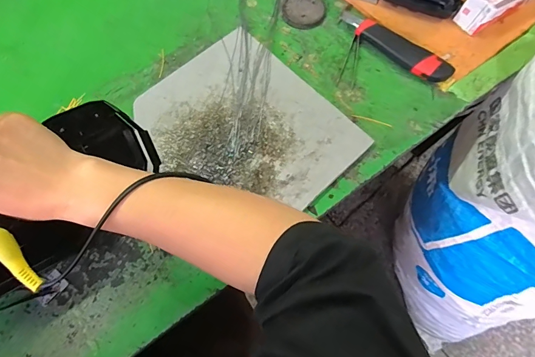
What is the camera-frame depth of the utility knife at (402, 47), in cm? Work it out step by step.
Edges: (340, 18), (448, 79)
Physical size parallel to the image plane ~ 17.5 cm
Size in the image = sqrt((448 - 340)**2 + (79 - 18)**2) = 124 px
Focal length ~ 360 px
Distance from the camera = focal length * physical size / size in the image = 360 * 17.5 / 124 = 50.8 cm
